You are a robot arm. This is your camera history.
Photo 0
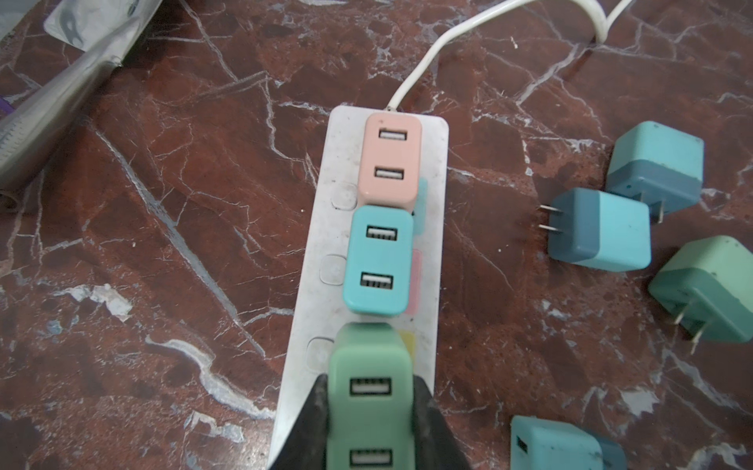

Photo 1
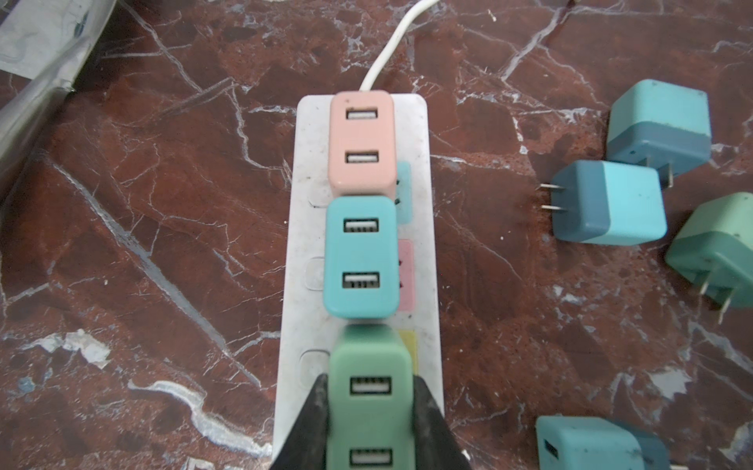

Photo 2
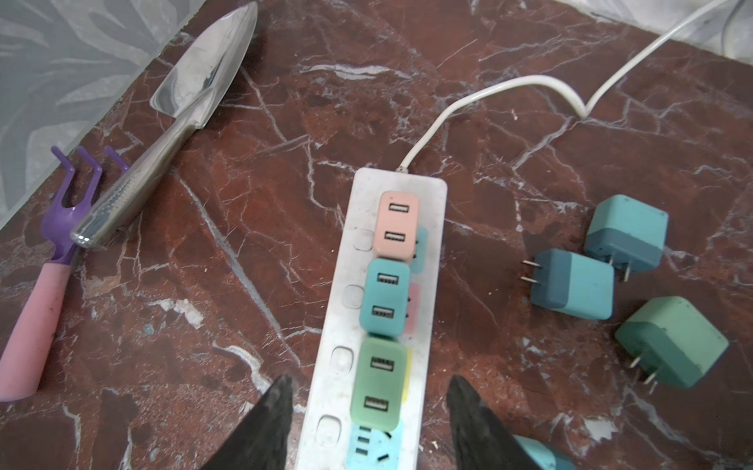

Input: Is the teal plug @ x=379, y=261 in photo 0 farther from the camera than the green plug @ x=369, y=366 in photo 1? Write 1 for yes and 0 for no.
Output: 1
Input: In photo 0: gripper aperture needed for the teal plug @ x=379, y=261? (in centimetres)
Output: 2.5 centimeters
